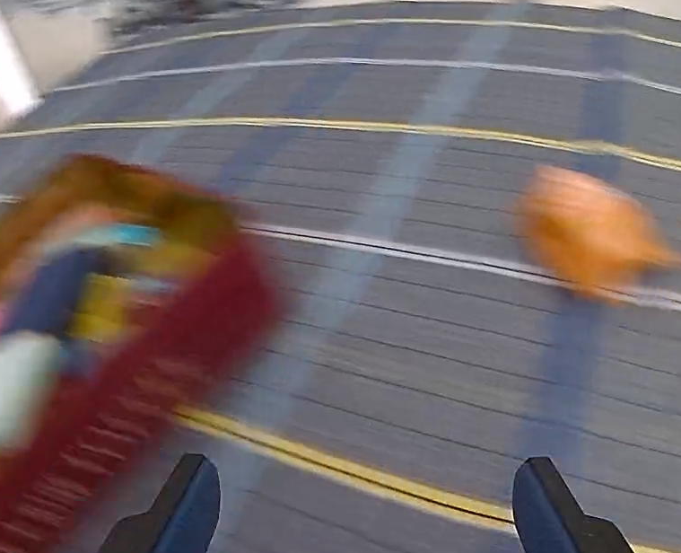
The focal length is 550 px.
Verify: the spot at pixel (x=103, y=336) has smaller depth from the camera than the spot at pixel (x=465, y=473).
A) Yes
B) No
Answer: B) No
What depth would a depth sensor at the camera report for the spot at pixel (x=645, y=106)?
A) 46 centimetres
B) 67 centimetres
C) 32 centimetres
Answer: C) 32 centimetres
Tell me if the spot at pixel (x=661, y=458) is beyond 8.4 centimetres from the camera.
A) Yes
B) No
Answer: A) Yes
